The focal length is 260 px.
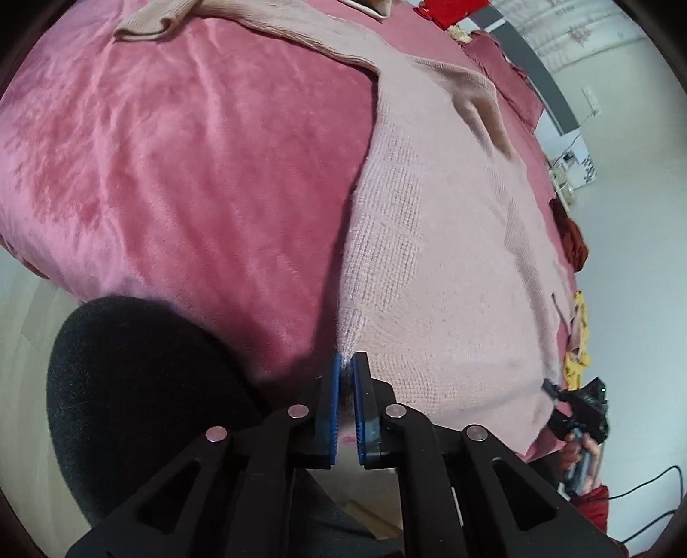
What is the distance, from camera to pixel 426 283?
16.4 centimetres

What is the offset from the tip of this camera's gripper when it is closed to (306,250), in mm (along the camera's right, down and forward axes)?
(-19, -56, 5)

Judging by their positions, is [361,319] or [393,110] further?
[393,110]

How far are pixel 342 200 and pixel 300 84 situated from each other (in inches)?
4.06

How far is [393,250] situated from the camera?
151 millimetres

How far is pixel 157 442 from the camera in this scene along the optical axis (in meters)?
0.075

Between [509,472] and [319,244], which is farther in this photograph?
[319,244]

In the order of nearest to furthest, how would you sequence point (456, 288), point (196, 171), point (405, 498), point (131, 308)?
point (405, 498) < point (131, 308) < point (196, 171) < point (456, 288)

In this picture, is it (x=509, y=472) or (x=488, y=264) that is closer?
(x=509, y=472)

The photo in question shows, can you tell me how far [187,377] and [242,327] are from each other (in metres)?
0.034

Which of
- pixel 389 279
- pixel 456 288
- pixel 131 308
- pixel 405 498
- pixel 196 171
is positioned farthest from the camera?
pixel 456 288

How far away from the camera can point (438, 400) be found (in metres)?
0.153

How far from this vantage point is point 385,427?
7.2cm

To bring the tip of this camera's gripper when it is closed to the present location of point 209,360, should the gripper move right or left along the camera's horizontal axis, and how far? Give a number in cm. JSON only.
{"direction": "left", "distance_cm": 5.6}

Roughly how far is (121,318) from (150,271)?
24 millimetres

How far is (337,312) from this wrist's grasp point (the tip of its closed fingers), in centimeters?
2.5

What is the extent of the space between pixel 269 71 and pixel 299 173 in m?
0.097

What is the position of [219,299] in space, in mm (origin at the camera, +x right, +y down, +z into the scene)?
(-55, 4, 108)

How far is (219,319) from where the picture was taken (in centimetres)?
10.7

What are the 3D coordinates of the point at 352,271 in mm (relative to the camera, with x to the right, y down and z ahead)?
(5, -10, 134)

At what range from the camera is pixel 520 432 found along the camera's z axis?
226mm

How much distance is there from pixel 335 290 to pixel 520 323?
0.225 meters

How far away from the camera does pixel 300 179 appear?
0.140 metres

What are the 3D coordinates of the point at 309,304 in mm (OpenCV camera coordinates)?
(-17, 7, 131)

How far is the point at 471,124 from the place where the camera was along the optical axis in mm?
271

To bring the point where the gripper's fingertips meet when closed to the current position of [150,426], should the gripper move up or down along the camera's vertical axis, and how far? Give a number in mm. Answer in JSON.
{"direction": "down", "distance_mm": 20}

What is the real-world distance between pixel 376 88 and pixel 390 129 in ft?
0.223
